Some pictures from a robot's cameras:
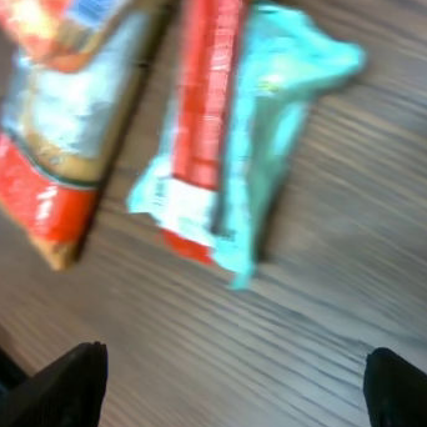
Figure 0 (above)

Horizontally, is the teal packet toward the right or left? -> right
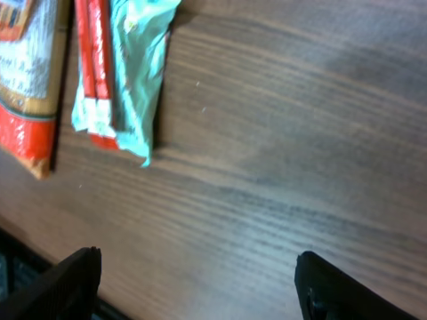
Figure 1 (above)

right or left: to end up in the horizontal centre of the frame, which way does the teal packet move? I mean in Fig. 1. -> right
